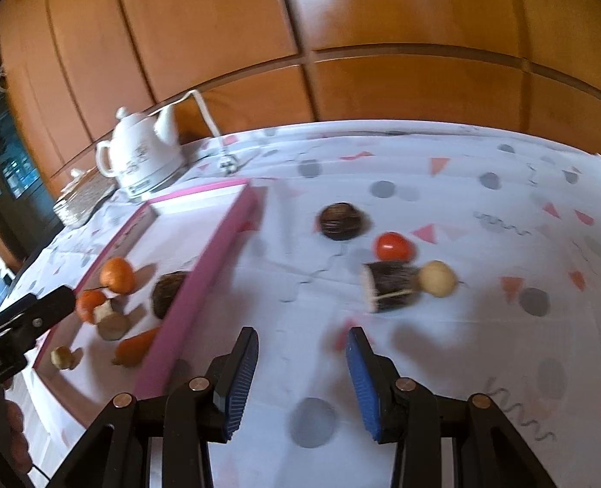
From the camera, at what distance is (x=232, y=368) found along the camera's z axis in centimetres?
8.2

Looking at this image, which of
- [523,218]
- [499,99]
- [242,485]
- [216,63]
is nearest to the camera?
[242,485]

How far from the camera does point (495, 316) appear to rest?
0.15 m

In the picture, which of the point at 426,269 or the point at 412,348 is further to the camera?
the point at 426,269

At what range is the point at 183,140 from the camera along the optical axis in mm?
557

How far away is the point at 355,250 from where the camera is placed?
0.750 feet

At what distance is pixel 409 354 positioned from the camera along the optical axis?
0.15 m

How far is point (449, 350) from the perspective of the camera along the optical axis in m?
0.14

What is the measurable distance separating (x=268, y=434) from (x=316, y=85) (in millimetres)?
486

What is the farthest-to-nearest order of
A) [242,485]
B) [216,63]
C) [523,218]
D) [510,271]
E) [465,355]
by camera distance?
[216,63] → [523,218] → [510,271] → [465,355] → [242,485]

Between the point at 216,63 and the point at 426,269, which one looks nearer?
the point at 426,269

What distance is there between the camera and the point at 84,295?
0.20m

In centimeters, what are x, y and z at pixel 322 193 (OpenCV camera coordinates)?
(2.6, -5.9, 30.5)

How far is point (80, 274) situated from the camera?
0.32m

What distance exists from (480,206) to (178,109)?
1.972 ft

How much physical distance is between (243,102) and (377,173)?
0.32 metres

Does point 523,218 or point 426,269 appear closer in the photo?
point 426,269

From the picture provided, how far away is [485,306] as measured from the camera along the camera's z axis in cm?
15.6

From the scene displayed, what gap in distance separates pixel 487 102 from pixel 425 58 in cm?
12.4

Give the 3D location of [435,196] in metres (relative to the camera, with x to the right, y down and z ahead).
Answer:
(0.149, -0.055, 0.264)

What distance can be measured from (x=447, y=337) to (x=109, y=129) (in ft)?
2.98

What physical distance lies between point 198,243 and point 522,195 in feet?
1.26

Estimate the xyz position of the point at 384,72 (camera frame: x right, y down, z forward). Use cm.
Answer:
(13.5, -28.5, 35.2)
